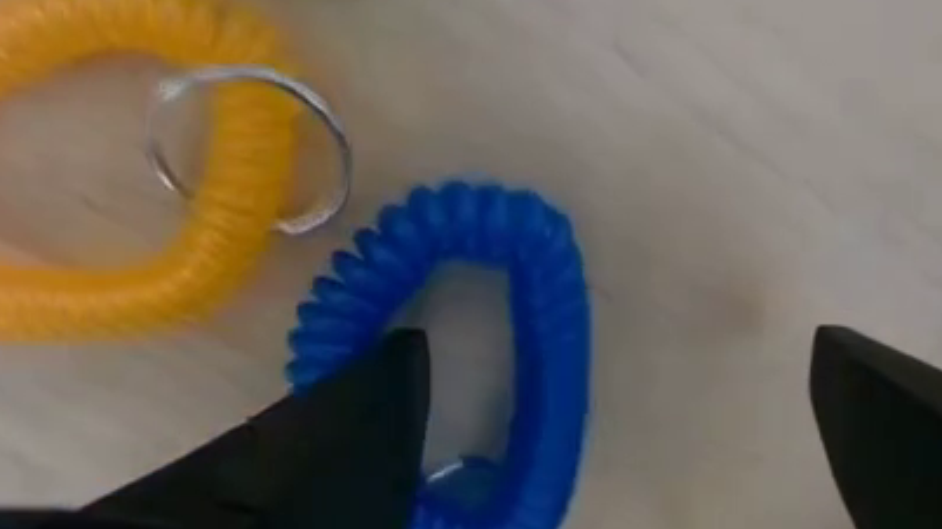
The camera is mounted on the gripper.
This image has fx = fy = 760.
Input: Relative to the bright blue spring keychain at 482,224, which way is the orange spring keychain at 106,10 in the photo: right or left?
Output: left
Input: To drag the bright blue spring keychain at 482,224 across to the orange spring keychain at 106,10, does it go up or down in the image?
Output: up
